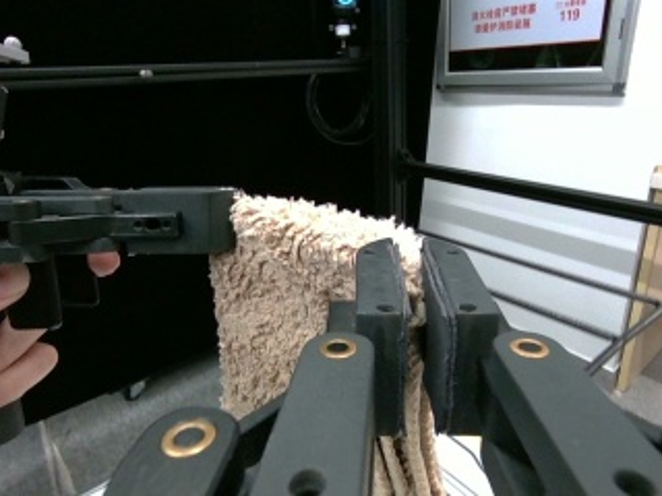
**Question:** From this vantage point, how far off is the spot at pixel x=425, y=54?
**Answer:** about 1.28 m

**Question:** How distant is the spot at pixel x=29, y=466 from the spot at pixel x=425, y=54?
**Answer:** about 1.62 m

**Question:** Can you tell me whether the spot at pixel x=255, y=63 or the spot at pixel x=456, y=46 is closer to the camera?
**Answer:** the spot at pixel x=255, y=63

**Question:** Checking: how far is the spot at pixel x=29, y=466 from my camera right now?
**Answer:** about 1.33 m

**Question:** How far from the camera would you say the spot at pixel x=54, y=375 is?
**Answer:** about 1.34 m

**Question:** What's the distance between the spot at pixel x=456, y=46 and the spot at pixel x=110, y=311?
**Answer:** about 1.36 m

**Question:** Between the spot at pixel x=255, y=63 and the spot at pixel x=54, y=375, what's the distance?
**Answer:** about 1.04 m

**Question:** Is the spot at pixel x=402, y=34 less than 0.94 m from the camera?
**Answer:** no

